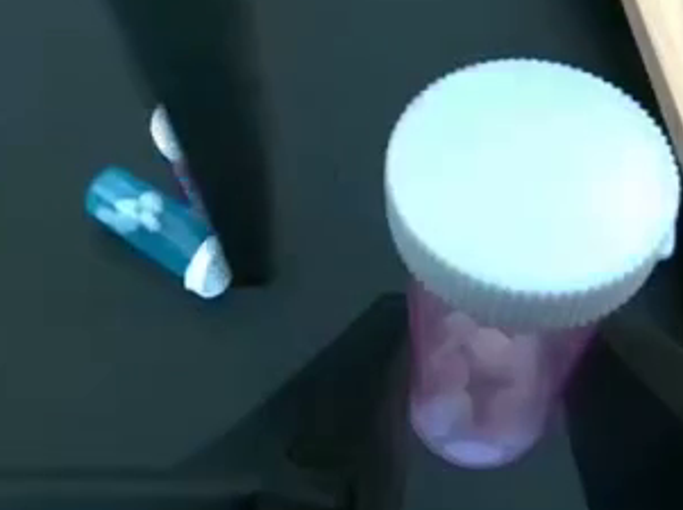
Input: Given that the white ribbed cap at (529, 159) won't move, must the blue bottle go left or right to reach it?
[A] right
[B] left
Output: A
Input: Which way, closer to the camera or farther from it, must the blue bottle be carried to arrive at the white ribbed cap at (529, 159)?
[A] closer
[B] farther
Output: A
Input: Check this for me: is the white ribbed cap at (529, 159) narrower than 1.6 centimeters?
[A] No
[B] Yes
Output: A
